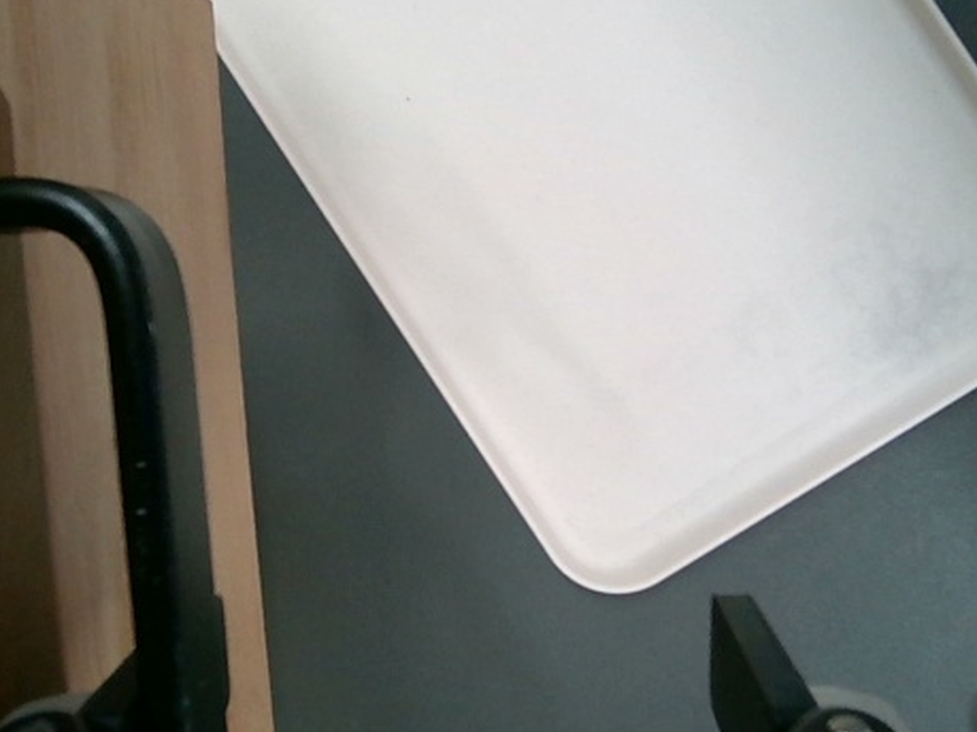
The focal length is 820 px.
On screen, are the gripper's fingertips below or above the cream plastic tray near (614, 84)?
In the photo, the gripper's fingertips are below the cream plastic tray near (614, 84).
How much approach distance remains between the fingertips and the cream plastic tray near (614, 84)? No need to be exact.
23 centimetres in the pointing direction.
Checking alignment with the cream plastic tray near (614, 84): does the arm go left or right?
Right for the cream plastic tray near (614, 84).
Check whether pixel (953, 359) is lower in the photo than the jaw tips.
No.
